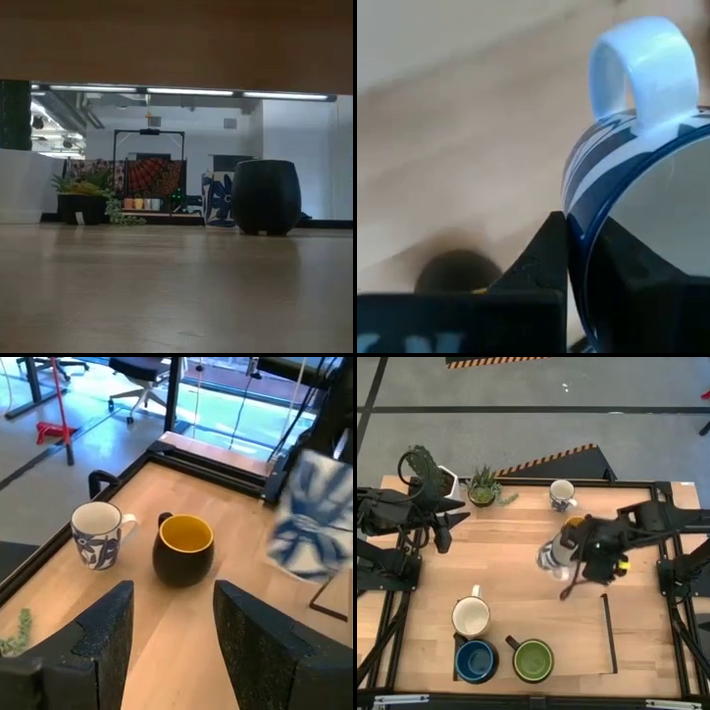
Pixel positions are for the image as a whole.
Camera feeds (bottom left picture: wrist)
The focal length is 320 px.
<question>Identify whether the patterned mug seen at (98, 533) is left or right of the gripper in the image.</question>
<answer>left</answer>
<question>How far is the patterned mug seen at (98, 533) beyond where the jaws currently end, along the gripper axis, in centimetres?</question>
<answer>40.9</answer>
